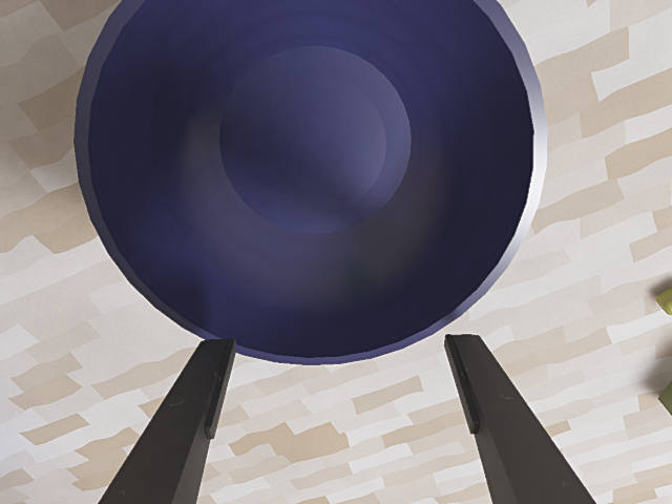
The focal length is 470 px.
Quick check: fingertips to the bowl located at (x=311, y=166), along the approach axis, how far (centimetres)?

Around 4.1 cm to go.

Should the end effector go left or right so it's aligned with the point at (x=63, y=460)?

The point at (x=63, y=460)? left.

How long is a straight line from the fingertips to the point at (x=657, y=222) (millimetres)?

It measures 122 mm.

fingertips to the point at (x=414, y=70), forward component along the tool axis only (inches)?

1.4 in in the pointing direction.

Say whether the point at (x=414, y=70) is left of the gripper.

no

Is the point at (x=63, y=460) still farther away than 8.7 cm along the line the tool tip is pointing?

no

